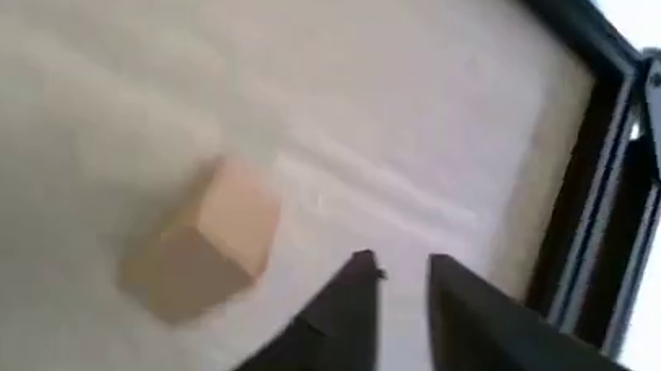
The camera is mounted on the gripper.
Camera distance of pixel x=634, y=124?
Options: 54 cm | 31 cm
31 cm
Any idea how far pixel x=531, y=126 is from pixel x=536, y=51?
Options: 4 cm | 7 cm
4 cm
What's the depth to pixel x=549, y=342?
Options: 11 cm | 6 cm
6 cm
Give me the range from the camera to pixel x=184, y=246.
Options: 10 cm | 20 cm | 14 cm | 7 cm
20 cm
Quick check: how far is pixel x=404, y=308 from pixel x=634, y=124?
Options: 19 cm | 49 cm | 78 cm | 30 cm
19 cm
What's the z-distance of pixel x=15, y=337 from the camera?
Options: 10 cm | 17 cm | 28 cm
17 cm
From this vantage point, how far off is pixel x=536, y=51?
Options: 15 cm | 28 cm
28 cm
